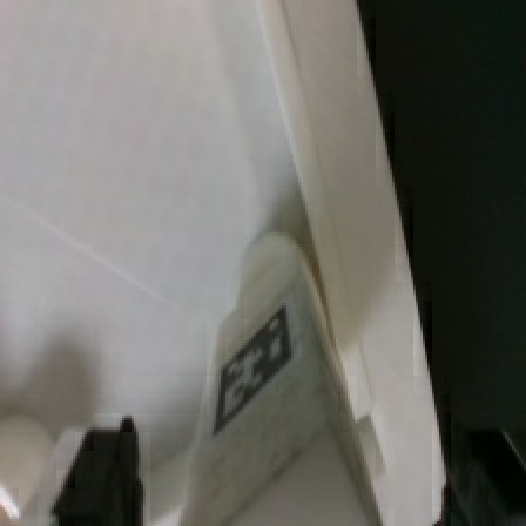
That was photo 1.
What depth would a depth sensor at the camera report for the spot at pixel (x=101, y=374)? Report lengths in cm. The spot at pixel (x=101, y=374) lies at roughly 15.4 cm from the camera.
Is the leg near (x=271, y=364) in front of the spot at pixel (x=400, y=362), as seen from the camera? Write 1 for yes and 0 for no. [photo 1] 1
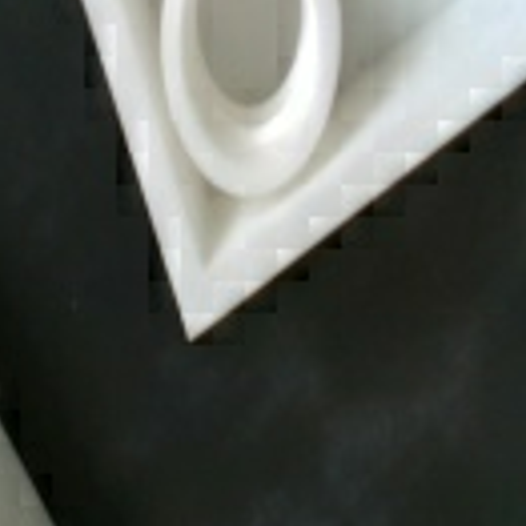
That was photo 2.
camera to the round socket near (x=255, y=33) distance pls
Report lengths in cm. The depth of the round socket near (x=255, y=33) is 13.4 cm.
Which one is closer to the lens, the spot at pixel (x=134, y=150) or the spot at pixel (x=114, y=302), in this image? Between the spot at pixel (x=134, y=150) and the spot at pixel (x=114, y=302), the one more in the foreground is the spot at pixel (x=134, y=150).
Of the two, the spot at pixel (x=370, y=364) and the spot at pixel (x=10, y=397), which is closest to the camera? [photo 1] In the depth comparison of the spot at pixel (x=370, y=364) and the spot at pixel (x=10, y=397), the closer one is the spot at pixel (x=370, y=364).
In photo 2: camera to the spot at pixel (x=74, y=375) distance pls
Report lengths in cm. The photo places the spot at pixel (x=74, y=375) at a depth of 15.6 cm.
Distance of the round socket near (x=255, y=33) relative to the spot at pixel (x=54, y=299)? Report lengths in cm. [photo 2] Measured in 3D, the distance from the spot at pixel (x=54, y=299) to the round socket near (x=255, y=33) is 6.1 cm.
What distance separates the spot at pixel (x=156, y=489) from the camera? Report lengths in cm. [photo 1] The spot at pixel (x=156, y=489) has a depth from the camera of 15.8 cm.
